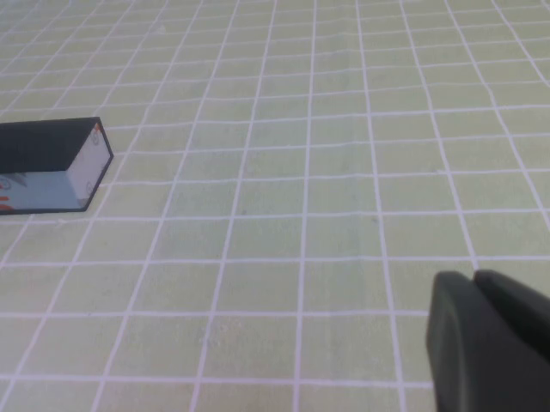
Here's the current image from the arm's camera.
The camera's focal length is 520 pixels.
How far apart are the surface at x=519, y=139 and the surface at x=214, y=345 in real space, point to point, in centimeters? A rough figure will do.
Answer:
28 cm.
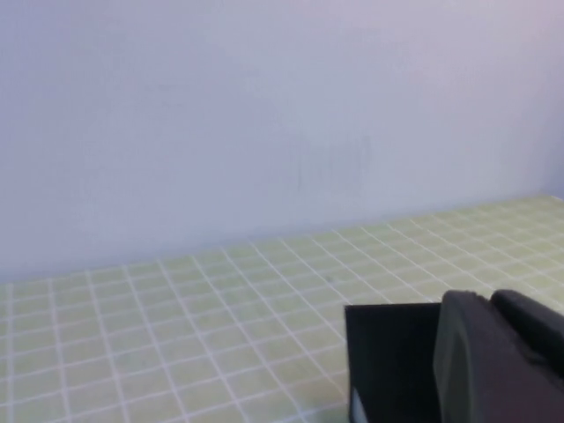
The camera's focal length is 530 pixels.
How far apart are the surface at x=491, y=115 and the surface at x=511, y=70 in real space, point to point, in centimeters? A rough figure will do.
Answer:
8 cm.
